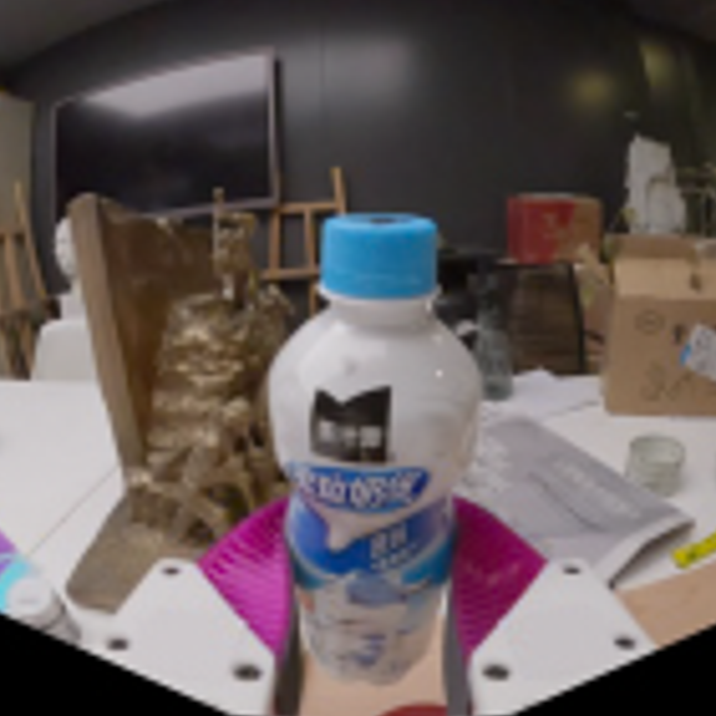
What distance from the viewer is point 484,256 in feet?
6.29

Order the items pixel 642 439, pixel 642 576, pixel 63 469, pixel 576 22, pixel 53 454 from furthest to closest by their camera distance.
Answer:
1. pixel 576 22
2. pixel 53 454
3. pixel 63 469
4. pixel 642 439
5. pixel 642 576

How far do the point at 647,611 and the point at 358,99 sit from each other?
242.9cm

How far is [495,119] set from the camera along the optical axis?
2.07m

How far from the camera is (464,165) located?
214.9 centimetres

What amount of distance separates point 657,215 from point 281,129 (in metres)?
2.02

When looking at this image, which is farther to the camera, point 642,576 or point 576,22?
point 576,22

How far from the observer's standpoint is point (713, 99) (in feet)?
6.66

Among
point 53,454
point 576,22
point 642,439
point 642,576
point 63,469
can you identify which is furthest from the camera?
point 576,22

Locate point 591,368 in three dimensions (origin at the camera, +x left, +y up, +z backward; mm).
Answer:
(-1039, -59, -1789)

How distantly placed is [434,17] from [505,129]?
0.79m

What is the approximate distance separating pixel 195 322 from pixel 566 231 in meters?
1.81

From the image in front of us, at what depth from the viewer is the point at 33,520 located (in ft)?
1.49

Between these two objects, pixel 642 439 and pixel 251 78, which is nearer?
pixel 642 439

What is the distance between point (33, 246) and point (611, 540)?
3.16 metres

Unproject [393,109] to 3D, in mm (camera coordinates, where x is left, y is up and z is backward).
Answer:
(-181, 1315, -2087)

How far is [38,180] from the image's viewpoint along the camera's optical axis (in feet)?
7.30

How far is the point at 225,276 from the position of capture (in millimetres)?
556

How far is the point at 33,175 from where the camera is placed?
7.249 feet

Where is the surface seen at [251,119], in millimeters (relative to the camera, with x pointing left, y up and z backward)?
(571, 1236, -2034)

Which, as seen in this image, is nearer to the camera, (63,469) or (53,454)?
(63,469)

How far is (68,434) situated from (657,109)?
344.3 cm

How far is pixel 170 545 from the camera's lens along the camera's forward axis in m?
0.41
